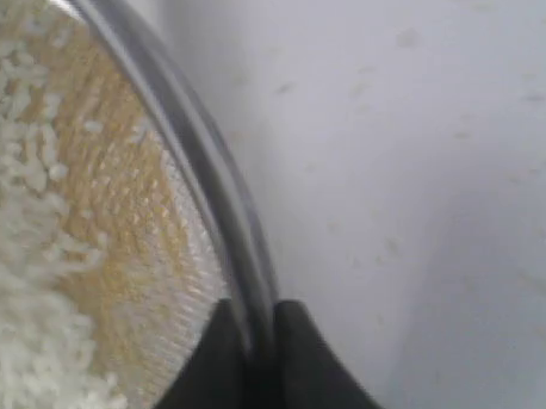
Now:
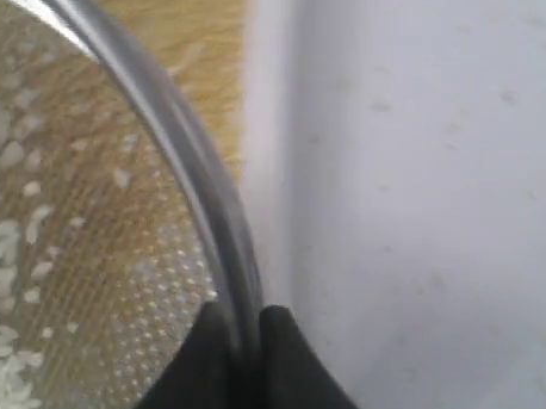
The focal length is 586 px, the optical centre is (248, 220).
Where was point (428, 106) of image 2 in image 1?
[339, 75]
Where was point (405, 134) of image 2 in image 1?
[322, 107]
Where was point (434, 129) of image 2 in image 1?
[349, 97]
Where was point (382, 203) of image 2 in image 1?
[312, 180]
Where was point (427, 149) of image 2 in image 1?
[346, 119]
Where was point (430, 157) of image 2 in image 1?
[351, 126]
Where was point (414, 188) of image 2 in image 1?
[341, 161]
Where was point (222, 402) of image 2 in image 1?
on the gripper
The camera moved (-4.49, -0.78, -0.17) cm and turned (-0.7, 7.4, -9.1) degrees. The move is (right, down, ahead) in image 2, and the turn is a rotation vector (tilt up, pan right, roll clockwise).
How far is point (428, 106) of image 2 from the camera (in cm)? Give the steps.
Match in image 1: (339, 75)
Lens distortion: small
Without the rotation = (339, 75) rotated by (0.7, -7.4, 9.1) degrees = (285, 80)
Parallax in x = 285 - 428 = -143 px
Pixels from centre = 285 - 248 = 37 px
Depth = (focal length * move right - pixels from centre * move ahead) / parallax = (586 * (-4.49) - 37 * (-0.17)) / (-143) = (-2631.14 - (-6.29)) / (-143) = -2624.85 / (-143) = 18.4 cm
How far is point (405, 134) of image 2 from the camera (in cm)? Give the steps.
Match in image 1: (322, 107)
Lens distortion: small
Without the rotation = (322, 107) rotated by (0.7, -7.4, 9.1) degrees = (264, 108)
Parallax in x = 264 - 405 = -141 px
Pixels from centre = 264 - 248 = 16 px
Depth = (focal length * move right - pixels from centre * move ahead) / parallax = (586 * (-4.49) - 16 * (-0.17)) / (-141) = (-2631.14 - (-2.72)) / (-141) = -2628.42 / (-141) = 18.6 cm
